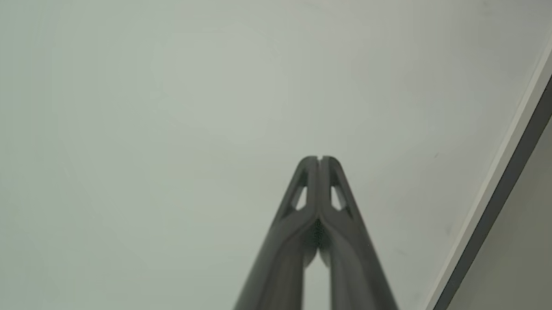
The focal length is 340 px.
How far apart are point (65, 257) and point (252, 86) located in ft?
2.007

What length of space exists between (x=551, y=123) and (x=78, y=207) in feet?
3.113

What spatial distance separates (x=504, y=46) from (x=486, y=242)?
45.5cm

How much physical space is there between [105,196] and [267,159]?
33.8cm

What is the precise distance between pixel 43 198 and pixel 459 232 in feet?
2.881

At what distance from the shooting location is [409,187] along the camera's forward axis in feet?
2.125

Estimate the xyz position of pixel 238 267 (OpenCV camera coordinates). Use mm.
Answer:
(-86, 260, 795)

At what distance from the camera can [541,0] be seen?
0.448m

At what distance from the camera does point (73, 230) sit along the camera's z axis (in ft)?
2.533

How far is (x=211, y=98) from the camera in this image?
0.584m

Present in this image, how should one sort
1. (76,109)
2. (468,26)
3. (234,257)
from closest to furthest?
(468,26), (76,109), (234,257)

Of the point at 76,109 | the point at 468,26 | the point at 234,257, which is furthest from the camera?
the point at 234,257

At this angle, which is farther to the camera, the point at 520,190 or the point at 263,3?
the point at 520,190

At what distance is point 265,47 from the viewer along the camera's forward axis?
529mm

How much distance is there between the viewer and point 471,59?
0.507 meters

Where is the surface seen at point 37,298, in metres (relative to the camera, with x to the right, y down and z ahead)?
(-0.593, 0.360, 0.907)

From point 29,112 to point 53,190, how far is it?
172 mm

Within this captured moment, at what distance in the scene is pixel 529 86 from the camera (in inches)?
20.42

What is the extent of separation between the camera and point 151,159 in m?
0.660

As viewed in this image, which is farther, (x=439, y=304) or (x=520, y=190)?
(x=439, y=304)

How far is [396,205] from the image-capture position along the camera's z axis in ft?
2.211

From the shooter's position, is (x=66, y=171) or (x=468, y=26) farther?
(x=66, y=171)

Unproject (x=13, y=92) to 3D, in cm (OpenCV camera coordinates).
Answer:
(-44.0, -10.6, 60.9)
